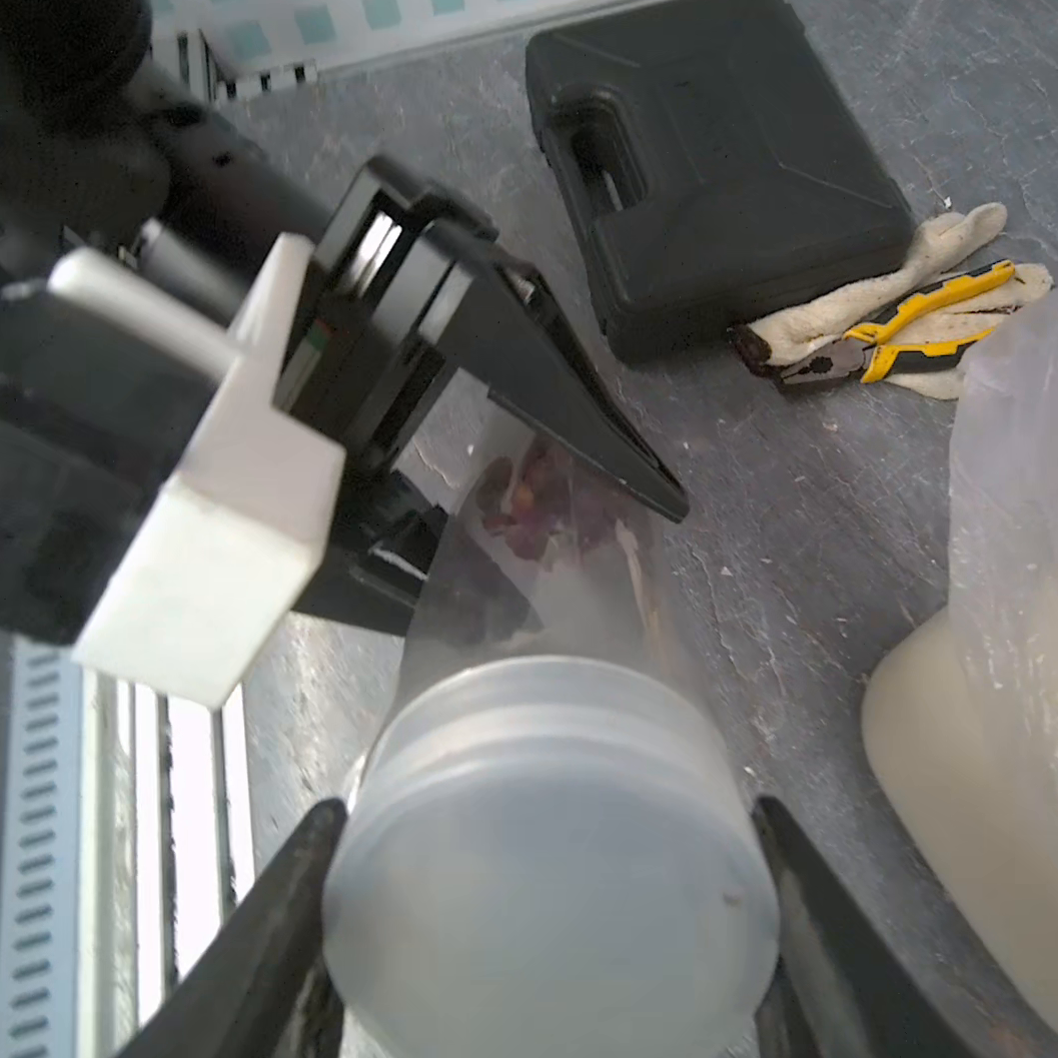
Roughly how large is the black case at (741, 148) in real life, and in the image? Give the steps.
Actual size ≈ 18.8 cm
Opposite edges: (568, 208), (849, 112)
Size in pixels = sqrt((849 - 568)^2 + (208 - 112)^2) = 297 px
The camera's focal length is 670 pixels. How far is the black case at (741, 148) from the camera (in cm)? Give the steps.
Depth = focal length * actual size / size in pixels = 670 * 18.8 / 297 = 42.4 cm
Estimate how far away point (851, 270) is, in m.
0.408
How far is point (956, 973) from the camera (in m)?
0.315
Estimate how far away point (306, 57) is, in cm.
61.8
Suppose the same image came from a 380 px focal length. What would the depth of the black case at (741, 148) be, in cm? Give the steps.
Depth = focal length * actual size / size in pixels = 380 * 18.8 / 297 = 24.1 cm
